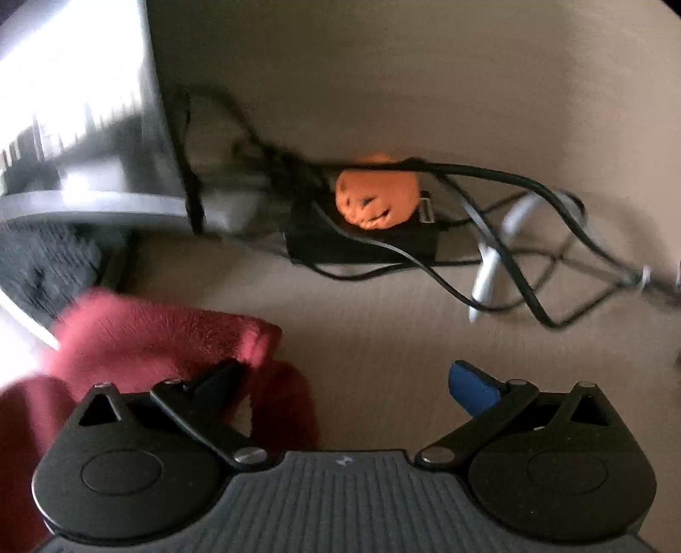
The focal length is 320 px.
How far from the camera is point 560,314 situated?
161mm

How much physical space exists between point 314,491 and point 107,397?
6.4 centimetres

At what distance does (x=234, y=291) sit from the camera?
0.200 m

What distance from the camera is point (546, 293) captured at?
0.563ft

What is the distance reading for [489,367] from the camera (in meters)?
0.151

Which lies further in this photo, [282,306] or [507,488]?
[282,306]

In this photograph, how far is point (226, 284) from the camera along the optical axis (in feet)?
0.667

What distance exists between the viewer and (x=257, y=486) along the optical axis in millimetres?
46

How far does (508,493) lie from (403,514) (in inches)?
0.78

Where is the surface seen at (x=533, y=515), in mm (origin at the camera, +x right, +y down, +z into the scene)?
(32, 39, 36)

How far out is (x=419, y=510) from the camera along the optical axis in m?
0.043

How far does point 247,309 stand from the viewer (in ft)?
0.623

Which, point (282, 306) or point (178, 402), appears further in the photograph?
point (282, 306)

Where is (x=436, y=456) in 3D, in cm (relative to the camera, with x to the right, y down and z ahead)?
(1.8, 3.4, 5.5)

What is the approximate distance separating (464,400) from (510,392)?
0.093 ft

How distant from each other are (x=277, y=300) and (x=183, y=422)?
0.131 m

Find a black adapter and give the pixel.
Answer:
(362,247)

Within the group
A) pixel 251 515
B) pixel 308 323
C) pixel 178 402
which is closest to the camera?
pixel 251 515
